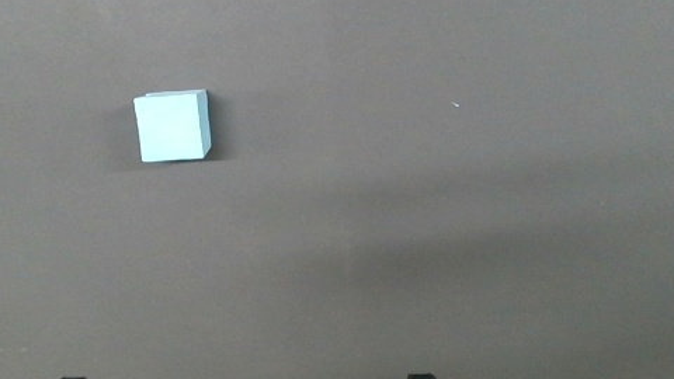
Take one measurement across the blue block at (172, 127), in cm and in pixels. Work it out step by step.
Physical size ≈ 6.4 cm
Opposite edges: (170, 91), (175, 161)
Size in the image = √((175 − 170)² + (161 − 91)²) = 70 px
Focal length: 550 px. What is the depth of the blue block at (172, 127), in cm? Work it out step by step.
Distance = focal length × physical size / size in the image = 550 × 6.4 / 70 = 50.3 cm
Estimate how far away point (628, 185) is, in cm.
58.5
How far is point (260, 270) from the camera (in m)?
0.601
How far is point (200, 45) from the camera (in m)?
0.541
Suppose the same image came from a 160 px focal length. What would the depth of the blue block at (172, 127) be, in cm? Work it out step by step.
Distance = focal length × physical size / size in the image = 160 × 6.4 / 70 = 14.6 cm
